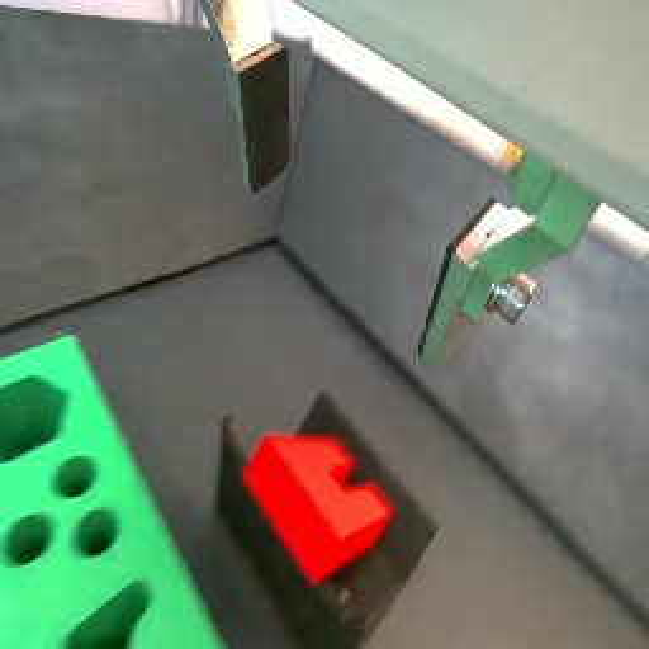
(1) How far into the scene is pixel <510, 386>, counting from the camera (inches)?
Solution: 15.1 in.
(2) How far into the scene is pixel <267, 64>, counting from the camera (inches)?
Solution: 5.7 in.
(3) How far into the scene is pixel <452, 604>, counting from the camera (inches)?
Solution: 11.3 in.
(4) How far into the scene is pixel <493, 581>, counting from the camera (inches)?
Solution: 12.0 in.
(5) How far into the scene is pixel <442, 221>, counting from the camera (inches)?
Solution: 17.7 in.
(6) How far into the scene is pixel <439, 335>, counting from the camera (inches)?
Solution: 4.8 in.
